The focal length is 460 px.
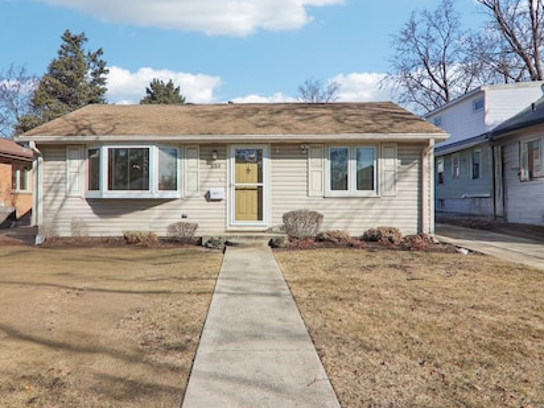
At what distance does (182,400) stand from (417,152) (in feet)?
33.5

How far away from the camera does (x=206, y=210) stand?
11.8 metres

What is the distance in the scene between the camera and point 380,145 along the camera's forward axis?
1192cm

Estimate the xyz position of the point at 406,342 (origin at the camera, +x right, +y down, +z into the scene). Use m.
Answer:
(1.26, 1.30, 4.47)

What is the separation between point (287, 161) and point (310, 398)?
9004 millimetres

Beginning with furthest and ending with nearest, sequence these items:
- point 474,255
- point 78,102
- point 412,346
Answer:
point 78,102 > point 474,255 > point 412,346

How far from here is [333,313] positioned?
538 centimetres

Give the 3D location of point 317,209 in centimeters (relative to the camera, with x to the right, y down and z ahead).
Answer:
(116, 12, 1190)

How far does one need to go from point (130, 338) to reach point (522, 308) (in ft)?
15.1

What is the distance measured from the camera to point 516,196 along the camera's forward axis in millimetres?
16289

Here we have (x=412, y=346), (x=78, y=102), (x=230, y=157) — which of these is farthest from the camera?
(x=78, y=102)

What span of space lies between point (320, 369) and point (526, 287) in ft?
14.8

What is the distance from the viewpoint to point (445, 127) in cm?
2293

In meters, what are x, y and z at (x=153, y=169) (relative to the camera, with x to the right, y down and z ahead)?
(-2.96, -0.86, 11.18)

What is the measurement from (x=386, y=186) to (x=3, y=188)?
14034 mm

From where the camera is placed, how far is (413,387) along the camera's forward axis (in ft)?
11.6

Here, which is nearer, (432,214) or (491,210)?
(432,214)

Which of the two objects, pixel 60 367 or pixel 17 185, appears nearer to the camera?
pixel 60 367

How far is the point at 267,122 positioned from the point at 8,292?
26.6 feet

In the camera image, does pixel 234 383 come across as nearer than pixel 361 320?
Yes

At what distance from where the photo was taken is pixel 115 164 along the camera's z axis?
11.2 metres

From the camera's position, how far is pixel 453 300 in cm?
611

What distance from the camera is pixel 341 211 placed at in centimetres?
1192
